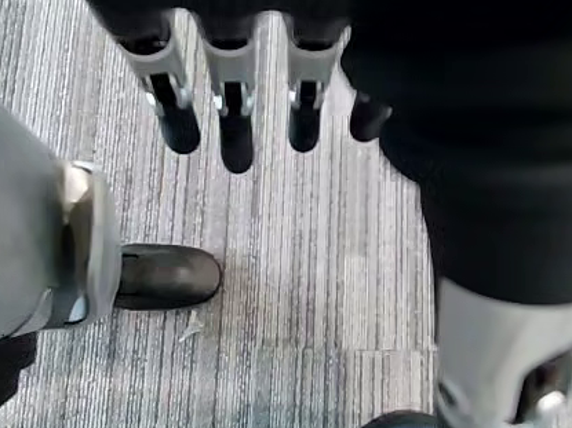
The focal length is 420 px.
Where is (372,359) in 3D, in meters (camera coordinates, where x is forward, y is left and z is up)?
(0.460, -0.098, -0.164)

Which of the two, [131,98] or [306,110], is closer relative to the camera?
[306,110]

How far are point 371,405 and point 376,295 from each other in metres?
0.12

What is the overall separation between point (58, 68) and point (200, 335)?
326 millimetres

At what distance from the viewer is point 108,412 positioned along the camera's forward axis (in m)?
0.40

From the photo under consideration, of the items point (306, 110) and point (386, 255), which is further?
point (386, 255)

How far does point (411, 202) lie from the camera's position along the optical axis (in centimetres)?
50.9

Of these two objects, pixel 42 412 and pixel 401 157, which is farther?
pixel 42 412

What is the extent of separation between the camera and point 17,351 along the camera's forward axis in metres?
0.17

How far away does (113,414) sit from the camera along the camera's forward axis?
1.305 ft

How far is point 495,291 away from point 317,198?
0.43 meters

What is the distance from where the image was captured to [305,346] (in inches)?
17.65

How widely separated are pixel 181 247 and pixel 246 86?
30.5 centimetres

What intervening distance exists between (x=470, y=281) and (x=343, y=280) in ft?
1.38

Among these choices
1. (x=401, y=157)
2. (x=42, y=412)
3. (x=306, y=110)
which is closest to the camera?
(x=401, y=157)

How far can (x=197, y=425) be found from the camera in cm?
41.1

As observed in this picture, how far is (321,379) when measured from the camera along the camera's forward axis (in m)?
0.45

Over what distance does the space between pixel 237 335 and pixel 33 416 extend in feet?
0.68

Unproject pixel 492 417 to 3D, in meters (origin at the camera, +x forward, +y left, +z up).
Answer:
(0.068, -0.035, -0.034)

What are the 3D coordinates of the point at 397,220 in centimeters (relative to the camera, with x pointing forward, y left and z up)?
(50.1, -13.4, -0.8)

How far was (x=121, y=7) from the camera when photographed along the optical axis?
7.4 cm

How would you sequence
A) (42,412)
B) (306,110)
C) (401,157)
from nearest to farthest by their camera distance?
(401,157) < (306,110) < (42,412)

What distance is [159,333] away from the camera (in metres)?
0.42
